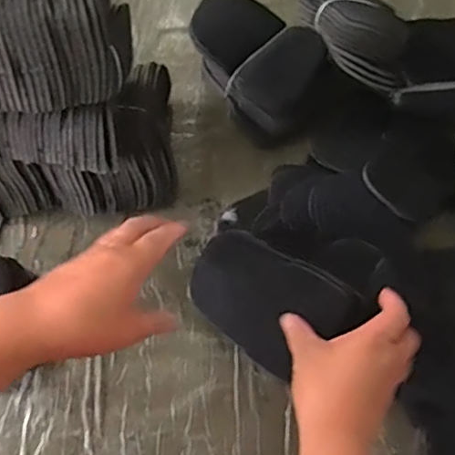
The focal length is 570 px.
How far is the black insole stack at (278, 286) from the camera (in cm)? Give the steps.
Edge pixels: (210, 238), (352, 329)
Real size ~ 15.1 cm
Size in the image = sqrt((352 - 210)**2 + (329 - 238)**2) = 169 px
Distance = focal length * real size / size in the image = 570 * 15.1 / 169 = 50.9 cm
